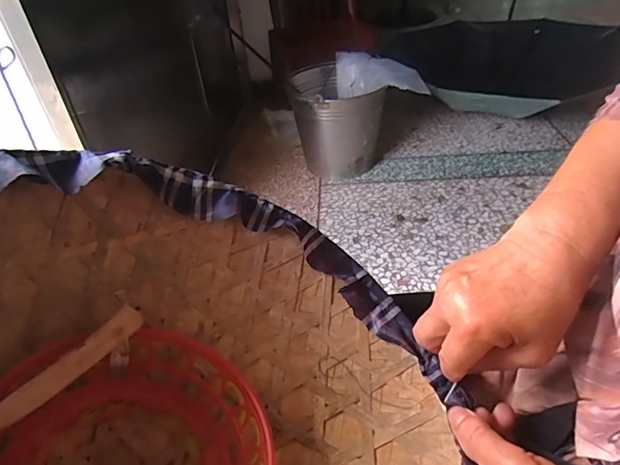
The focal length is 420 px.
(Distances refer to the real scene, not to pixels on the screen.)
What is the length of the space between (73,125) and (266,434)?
669mm

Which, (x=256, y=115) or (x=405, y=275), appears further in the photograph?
(x=256, y=115)

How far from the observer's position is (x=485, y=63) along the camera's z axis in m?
1.77

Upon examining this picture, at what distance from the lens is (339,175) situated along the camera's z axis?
1370 mm

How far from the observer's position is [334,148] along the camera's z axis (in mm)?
1304

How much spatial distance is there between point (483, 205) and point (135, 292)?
1074 millimetres

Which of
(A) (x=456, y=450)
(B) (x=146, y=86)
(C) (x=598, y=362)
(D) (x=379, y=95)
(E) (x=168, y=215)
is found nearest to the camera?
(C) (x=598, y=362)

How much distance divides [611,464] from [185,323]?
0.997 feet

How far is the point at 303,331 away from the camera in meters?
0.37

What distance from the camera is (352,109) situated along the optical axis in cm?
119.8

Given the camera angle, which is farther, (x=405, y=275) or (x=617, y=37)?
(x=617, y=37)

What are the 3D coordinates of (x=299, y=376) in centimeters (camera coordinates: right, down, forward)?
(-1.0, 12.1, 35.6)

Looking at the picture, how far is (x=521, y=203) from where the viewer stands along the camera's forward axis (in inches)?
47.54

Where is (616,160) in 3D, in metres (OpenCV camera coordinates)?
(0.212, -0.050, 0.304)

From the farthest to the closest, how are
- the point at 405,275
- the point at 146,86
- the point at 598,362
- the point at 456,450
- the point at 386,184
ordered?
the point at 146,86 → the point at 386,184 → the point at 405,275 → the point at 456,450 → the point at 598,362

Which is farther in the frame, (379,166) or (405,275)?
(379,166)

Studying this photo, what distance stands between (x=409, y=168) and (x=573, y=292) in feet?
3.83

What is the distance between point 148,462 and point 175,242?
0.18m

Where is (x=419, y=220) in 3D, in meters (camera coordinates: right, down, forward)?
(0.299, -0.033, 1.182)

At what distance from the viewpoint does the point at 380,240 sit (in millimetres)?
1126

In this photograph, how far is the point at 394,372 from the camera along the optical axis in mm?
348

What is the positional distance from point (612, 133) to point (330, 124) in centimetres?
95.3

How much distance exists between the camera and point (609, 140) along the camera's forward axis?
318mm
